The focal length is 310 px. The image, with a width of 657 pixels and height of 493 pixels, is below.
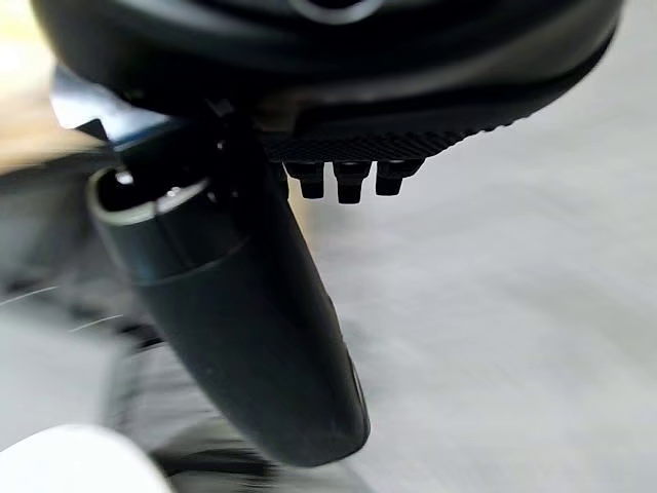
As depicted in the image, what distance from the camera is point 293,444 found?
0.265ft

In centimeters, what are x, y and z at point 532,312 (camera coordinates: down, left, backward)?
(11.4, -41.1, -61.7)

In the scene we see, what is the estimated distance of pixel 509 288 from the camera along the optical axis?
0.659 meters

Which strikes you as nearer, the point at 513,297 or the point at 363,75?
the point at 363,75

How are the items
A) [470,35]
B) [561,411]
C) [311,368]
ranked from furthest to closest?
[561,411] → [311,368] → [470,35]

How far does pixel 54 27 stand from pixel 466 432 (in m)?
0.700

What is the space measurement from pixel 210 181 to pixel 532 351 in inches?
27.43

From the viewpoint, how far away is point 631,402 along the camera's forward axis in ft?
1.582

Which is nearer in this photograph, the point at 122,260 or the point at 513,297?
the point at 122,260

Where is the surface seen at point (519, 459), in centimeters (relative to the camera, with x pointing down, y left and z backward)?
(34.1, -32.3, -51.2)

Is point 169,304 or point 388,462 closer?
point 169,304

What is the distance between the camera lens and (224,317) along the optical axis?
63 mm

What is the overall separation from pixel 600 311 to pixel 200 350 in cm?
73.2

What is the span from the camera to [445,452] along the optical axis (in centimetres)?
56.7

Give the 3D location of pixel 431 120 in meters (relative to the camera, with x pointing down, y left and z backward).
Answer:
(-0.027, -0.021, -0.062)

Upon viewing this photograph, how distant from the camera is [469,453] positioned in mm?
549

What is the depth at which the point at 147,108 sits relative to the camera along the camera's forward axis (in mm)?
52

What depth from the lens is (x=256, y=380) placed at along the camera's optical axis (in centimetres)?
7.0

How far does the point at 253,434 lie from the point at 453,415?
2.057ft

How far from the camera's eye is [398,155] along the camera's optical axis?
0.080m

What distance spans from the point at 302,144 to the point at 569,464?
66.8 cm

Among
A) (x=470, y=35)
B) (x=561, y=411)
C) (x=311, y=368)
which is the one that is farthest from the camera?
(x=561, y=411)
